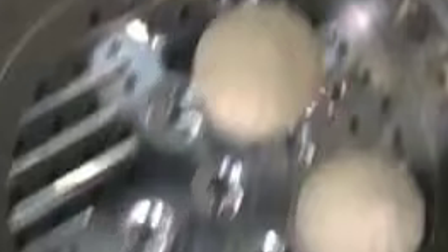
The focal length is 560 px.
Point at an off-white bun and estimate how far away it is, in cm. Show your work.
Pixel: (261, 50)
Edges: (235, 9), (284, 131)
Apparent size = √((284 - 235)² + (131 - 9)²) = 131 px
True size ≈ 7.4 cm
Depth = focal length · true size / apparent size = 560 · 7.4 / 131 = 31.6 cm
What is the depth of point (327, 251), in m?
0.318
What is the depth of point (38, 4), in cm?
30.6
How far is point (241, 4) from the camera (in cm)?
34.9
